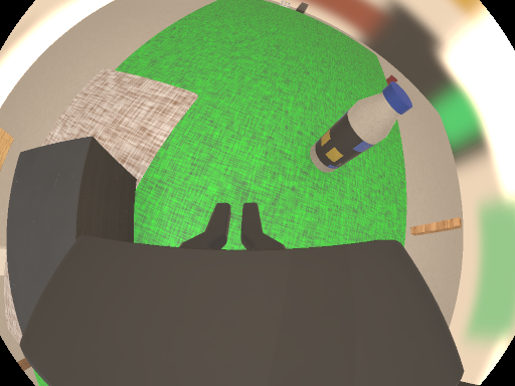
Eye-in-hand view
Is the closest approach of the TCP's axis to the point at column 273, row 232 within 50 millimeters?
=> No.
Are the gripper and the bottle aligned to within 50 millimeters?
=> No.
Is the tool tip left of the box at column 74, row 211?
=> No.
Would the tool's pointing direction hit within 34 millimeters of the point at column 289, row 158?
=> No.
